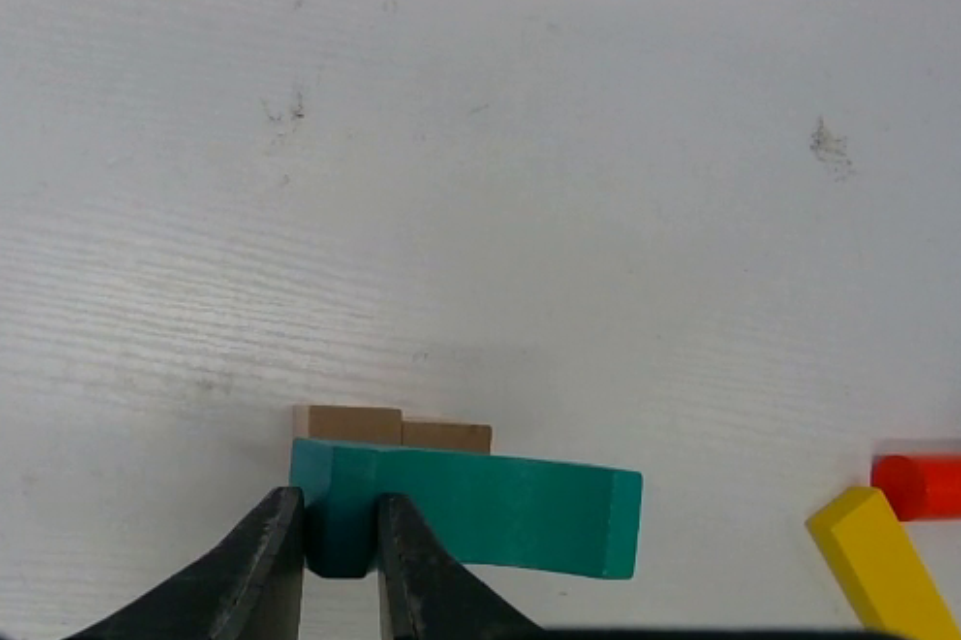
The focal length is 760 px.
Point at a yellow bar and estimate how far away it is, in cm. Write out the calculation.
Pixel: (884, 578)
Endpoints: (853, 605), (923, 566)
Size in pixels = √((923 − 853)² + (605 − 566)²) = 80 px
Physical size ≈ 2.8 cm
Distance = focal length × physical size / size in pixels = 760 × 2.8 / 80 = 26.6 cm
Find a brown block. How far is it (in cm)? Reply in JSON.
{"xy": [341, 423], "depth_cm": 21.8}
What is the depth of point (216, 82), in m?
0.234
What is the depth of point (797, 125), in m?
0.271
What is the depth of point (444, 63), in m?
0.247
